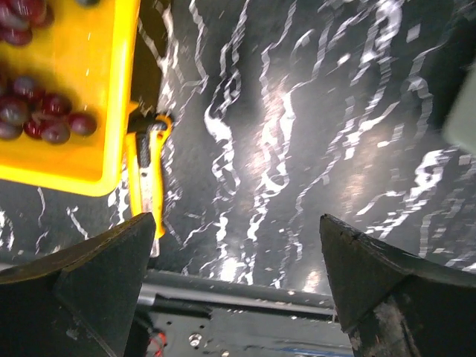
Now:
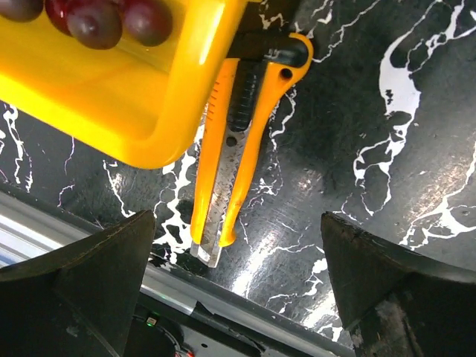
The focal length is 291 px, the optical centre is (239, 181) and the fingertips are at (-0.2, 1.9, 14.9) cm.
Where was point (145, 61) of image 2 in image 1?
[85, 144]
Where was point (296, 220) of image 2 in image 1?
[196, 210]
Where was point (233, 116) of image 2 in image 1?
[141, 161]
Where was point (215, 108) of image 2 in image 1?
[129, 160]
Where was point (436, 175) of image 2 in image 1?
[253, 164]
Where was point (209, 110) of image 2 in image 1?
[127, 161]
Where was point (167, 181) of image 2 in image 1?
[113, 210]
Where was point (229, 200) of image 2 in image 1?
[153, 208]
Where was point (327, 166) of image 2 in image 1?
[200, 174]
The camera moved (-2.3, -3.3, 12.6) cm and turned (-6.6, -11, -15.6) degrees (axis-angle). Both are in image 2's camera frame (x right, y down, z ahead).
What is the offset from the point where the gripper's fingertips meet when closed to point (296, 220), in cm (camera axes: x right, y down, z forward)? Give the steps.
Match in image 1: (196, 210)
Lens distortion: small
With the camera's turn undone = (196, 210) rotated by (6.6, 11, 15.6) degrees = (250, 172)
Shift in y = 172 - 220 = -48 px
Pixels from centre = 172 - 181 = -9 px
Depth = (focal length × move down - pixels from centre × move ahead) / shift = (291 × (-3.3) - (-9) × 12.6) / (-48) = (-960.3 - (-113.4)) / (-48) = -846.9 / (-48) = 17.6 cm
Right of the camera = (x - centre x) × depth / focal length = (296 - 239) × 17.6 / 291 = 3.4 cm
Down from the camera = (y - centre y) × depth / focal length = (220 - 181) × 17.6 / 291 = 2.4 cm
From the fingertips = (right, down, depth) - fingertips = (3.4, 2.4, 17.6) - (-0.2, 1.9, 14.9) = (3.6, 0.5, 2.7) cm
Between the fingers? no
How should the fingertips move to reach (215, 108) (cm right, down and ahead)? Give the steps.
Match in image 1: (129, 160)
Lens distortion: small, but there's too little parallax to triangulate reliably
Estimated depth ≈ 13.5 cm
Right of the camera = (x - centre x) × depth / focal length = (215 - 239) × 13.5 / 291 = -1.1 cm
Down from the camera = (y - centre y) × depth / focal length = (108 - 181) × 13.5 / 291 = -3.4 cm
From the fingertips = (right, down, depth) - fingertips = (-1.1, -3.4, 13.5) - (-0.2, 1.9, 14.9) = (-0.9, -5.3, -1.4) cm
Between the fingers? no
